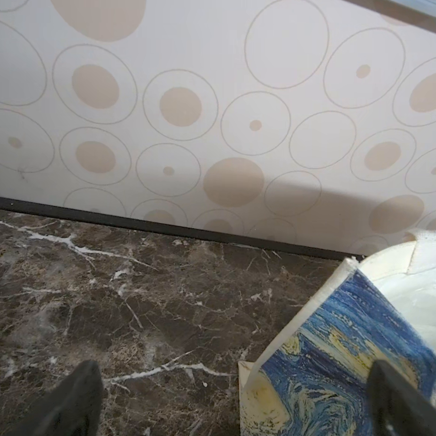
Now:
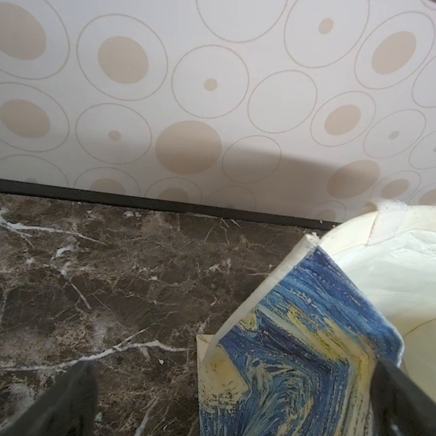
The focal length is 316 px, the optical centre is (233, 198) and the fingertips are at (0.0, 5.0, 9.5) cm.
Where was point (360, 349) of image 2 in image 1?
[403, 372]
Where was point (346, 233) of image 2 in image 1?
[385, 260]
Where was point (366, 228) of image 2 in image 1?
[406, 257]
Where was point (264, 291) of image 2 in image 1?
[306, 314]
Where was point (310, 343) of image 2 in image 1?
[352, 366]
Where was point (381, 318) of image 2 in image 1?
[420, 339]
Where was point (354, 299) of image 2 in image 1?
[393, 320]
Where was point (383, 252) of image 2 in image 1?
[425, 284]
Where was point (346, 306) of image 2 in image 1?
[386, 328]
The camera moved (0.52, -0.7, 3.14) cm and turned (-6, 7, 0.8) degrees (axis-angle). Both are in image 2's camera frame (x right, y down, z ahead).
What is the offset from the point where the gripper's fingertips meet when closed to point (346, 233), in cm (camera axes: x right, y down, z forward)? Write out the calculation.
Match in image 1: (385, 260)
Lens distortion: small, but non-square pixels can throw off triangulation
Depth by eye: about 23.5 cm
Right of the camera = (x - centre x) * depth / focal length = (346 - 233) * 23.5 / 316 = 8.4 cm
Down from the camera = (y - centre y) * depth / focal length = (233 - 198) * 23.5 / 316 = 2.6 cm
Offset = (right, down, depth) - fingertips = (8.4, 2.6, 23.5) - (0.0, 5.0, 9.5) = (8.4, -2.4, 14.0) cm
Between the fingers? no
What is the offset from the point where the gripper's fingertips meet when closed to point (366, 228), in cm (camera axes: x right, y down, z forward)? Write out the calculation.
Match in image 1: (406, 257)
Lens distortion: small
Without the rotation = (406, 257) rotated by (6, -7, -0.8) degrees = (357, 219)
Shift in x = 357 - 366 = -9 px, too small to triangulate
Depth by eye: about 24.7 cm
Right of the camera = (x - centre x) * depth / focal length = (366 - 233) * 24.7 / 316 = 10.4 cm
Down from the camera = (y - centre y) * depth / focal length = (228 - 198) * 24.7 / 316 = 2.3 cm
Offset = (right, down, depth) - fingertips = (10.4, 2.3, 24.7) - (0.0, 5.0, 9.5) = (10.4, -2.7, 15.2) cm
Between the fingers? no
